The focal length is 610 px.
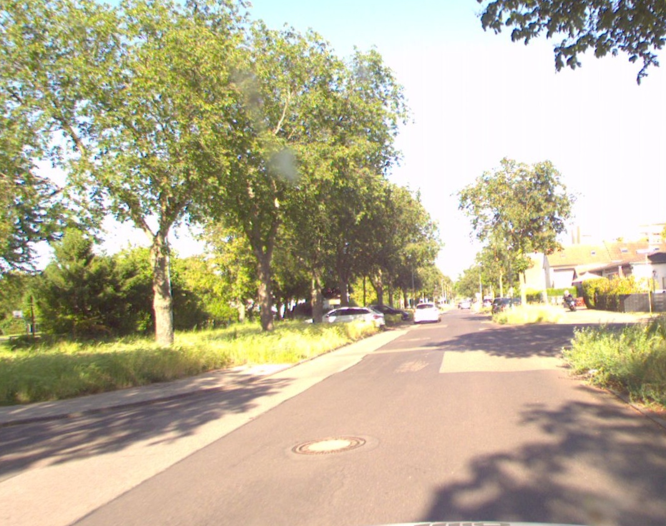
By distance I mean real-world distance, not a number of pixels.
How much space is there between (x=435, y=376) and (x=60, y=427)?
620 cm

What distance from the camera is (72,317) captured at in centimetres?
3033

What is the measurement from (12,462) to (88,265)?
1028 inches

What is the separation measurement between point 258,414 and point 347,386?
8.53 feet

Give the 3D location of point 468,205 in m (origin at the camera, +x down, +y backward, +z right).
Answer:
(-3.30, -34.50, 8.06)

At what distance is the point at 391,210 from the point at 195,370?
2498cm

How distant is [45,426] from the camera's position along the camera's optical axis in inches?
397

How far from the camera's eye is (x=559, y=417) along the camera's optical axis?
23.4 feet

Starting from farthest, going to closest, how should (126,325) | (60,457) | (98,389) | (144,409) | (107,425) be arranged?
(126,325) > (98,389) > (144,409) > (107,425) > (60,457)

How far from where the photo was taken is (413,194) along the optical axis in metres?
43.0

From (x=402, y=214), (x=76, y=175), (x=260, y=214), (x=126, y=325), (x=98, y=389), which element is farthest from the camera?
(x=402, y=214)

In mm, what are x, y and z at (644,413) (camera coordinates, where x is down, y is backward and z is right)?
(1864, -6921, 3922)

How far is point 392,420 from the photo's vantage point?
759cm

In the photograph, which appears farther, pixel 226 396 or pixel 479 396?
pixel 226 396

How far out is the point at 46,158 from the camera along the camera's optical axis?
15916 mm

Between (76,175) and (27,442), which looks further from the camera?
(76,175)

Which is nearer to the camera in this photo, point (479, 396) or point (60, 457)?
point (60, 457)

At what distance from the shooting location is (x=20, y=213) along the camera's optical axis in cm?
1680

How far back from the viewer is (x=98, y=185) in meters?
15.2

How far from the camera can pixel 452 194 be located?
115 ft

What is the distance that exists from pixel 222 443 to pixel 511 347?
12.2m

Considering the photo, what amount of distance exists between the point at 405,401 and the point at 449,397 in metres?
0.68

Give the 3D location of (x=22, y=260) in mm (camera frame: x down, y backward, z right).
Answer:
(-13, -44659, -19598)
